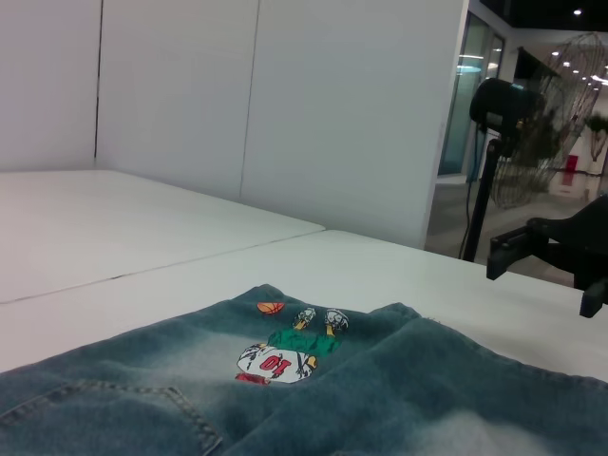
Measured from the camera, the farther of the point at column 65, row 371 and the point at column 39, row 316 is the point at column 39, row 316.
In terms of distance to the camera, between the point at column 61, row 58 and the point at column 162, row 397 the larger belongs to the point at column 61, row 58.
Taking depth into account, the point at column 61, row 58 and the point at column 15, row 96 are 12.8 centimetres apart.
